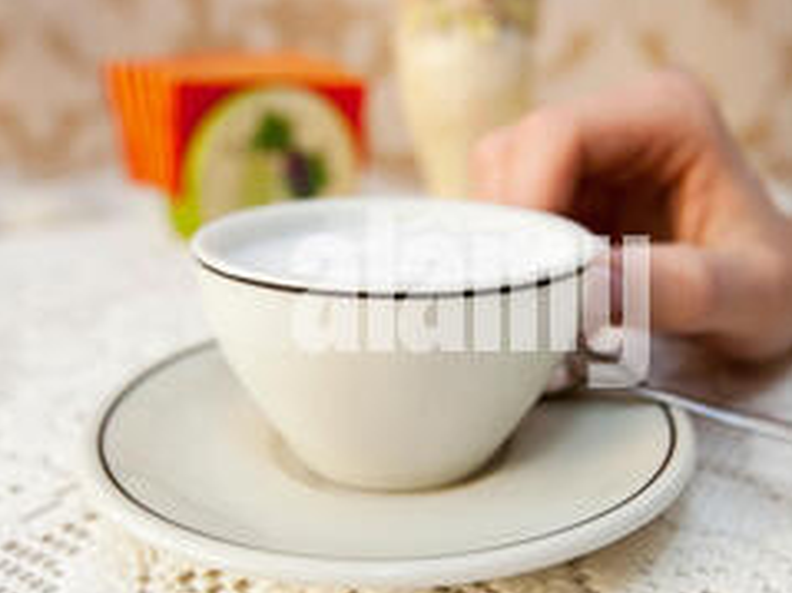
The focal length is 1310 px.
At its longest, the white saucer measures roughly 14.1 cm.
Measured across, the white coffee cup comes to 8.7 cm.
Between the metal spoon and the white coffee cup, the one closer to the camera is the white coffee cup.
